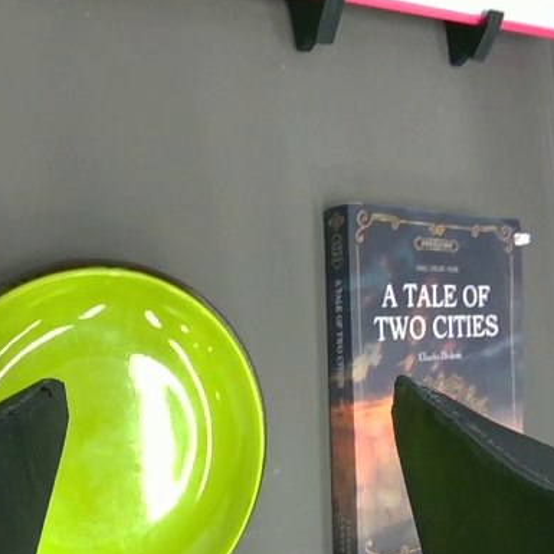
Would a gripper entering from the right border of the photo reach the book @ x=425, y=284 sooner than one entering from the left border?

yes

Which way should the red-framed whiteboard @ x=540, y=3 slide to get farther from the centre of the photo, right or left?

right

